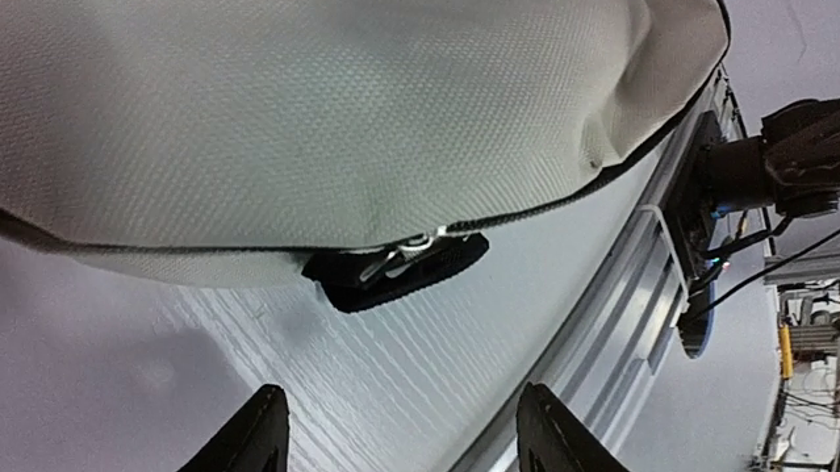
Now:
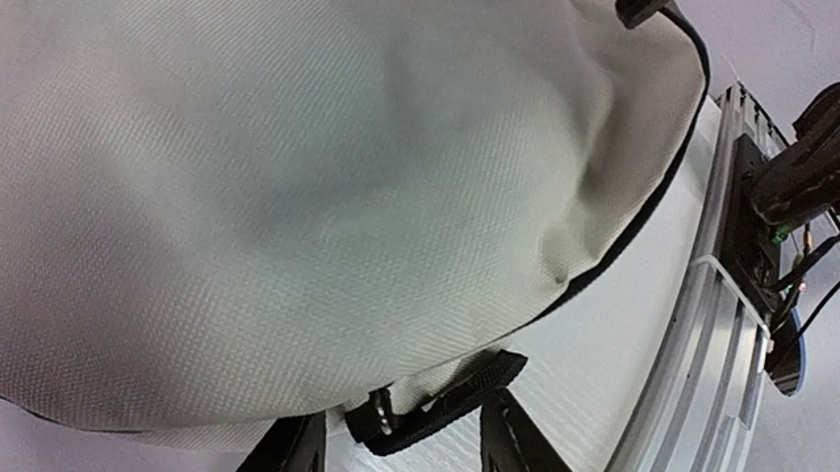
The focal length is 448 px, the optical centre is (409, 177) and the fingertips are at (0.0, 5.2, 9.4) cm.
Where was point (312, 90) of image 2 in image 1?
out of view
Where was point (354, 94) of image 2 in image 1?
out of view
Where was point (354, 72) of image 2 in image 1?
out of view
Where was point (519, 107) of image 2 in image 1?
out of view
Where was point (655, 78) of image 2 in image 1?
[684, 23]
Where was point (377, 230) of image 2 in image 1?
[463, 57]
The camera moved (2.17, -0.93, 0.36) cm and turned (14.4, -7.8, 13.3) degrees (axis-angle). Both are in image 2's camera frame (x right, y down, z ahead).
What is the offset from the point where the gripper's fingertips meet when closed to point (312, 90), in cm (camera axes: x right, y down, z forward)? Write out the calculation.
Match in image 1: out of view, so can't triangulate
Depth by eye ≈ 9.4 cm
Right of the camera = (x − centre x) × depth / focal length = (312 − 409) × 9.4 / 448 = -2.0 cm
Down from the camera = (y − centre y) × depth / focal length = (90 − 177) × 9.4 / 448 = -1.8 cm
From the fingertips = (right, down, depth) − fingertips = (-2.0, -1.8, 9.4) − (0.0, 5.2, 9.4) = (-2.0, -7.0, 0.0) cm
Would the fingertips close on that exact spot? no
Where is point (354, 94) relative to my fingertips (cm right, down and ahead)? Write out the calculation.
Match in image 1: out of view, so can't triangulate
Depth by eye ≈ 9.6 cm
Right of the camera = (x − centre x) × depth / focal length = (354 − 409) × 9.6 / 448 = -1.2 cm
Down from the camera = (y − centre y) × depth / focal length = (94 − 177) × 9.6 / 448 = -1.8 cm
From the fingertips = (right, down, depth) − fingertips = (-1.2, -1.8, 9.6) − (0.0, 5.2, 9.4) = (-1.2, -7.0, 0.2) cm
Would the fingertips close on that exact spot? no
